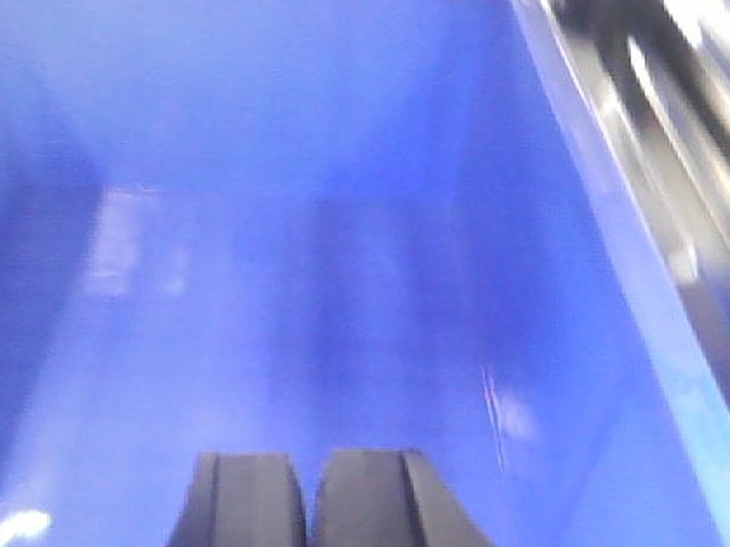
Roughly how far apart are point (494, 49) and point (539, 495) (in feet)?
0.94

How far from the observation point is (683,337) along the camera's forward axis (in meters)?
0.29

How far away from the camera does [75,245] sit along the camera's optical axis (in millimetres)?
562

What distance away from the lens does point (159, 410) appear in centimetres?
45.9

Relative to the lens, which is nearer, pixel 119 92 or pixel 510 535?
pixel 510 535

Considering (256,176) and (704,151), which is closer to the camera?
(256,176)

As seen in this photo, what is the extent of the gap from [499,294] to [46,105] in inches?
12.77

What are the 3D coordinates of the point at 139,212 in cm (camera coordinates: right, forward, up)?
(-15.8, 59.6, 4.3)

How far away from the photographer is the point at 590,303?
35.4cm

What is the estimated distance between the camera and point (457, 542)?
9.2 cm

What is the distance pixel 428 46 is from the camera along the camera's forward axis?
0.56m

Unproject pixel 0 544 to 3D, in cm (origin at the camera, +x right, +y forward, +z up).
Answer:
(-16.8, 38.8, -12.5)

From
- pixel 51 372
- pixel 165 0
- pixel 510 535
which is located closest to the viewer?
pixel 510 535

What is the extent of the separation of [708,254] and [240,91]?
14.24 inches

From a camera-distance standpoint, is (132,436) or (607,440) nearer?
(607,440)

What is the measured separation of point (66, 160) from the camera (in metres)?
0.59

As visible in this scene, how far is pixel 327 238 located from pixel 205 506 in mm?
497

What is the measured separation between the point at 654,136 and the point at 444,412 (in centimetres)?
42.5

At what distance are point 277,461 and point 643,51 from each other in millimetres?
873

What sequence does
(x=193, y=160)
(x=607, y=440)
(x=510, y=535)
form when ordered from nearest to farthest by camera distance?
(x=607, y=440), (x=510, y=535), (x=193, y=160)

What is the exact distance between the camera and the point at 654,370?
0.29 meters

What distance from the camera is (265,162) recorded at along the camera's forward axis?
1.985 ft

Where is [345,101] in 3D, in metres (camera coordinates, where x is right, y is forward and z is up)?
(-0.014, 0.582, 0.117)
